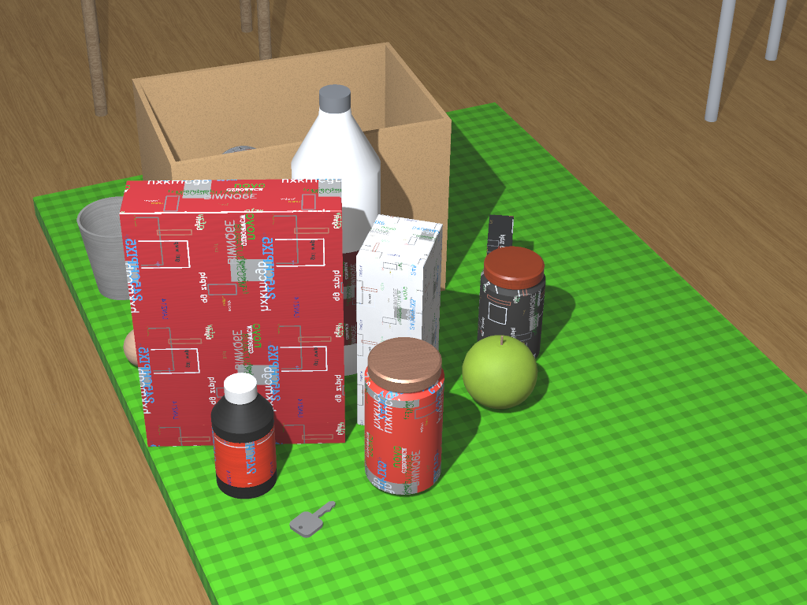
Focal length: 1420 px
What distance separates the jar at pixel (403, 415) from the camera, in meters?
1.28
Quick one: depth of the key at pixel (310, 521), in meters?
1.31
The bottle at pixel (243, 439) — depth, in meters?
1.30
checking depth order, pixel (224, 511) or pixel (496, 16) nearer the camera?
pixel (224, 511)
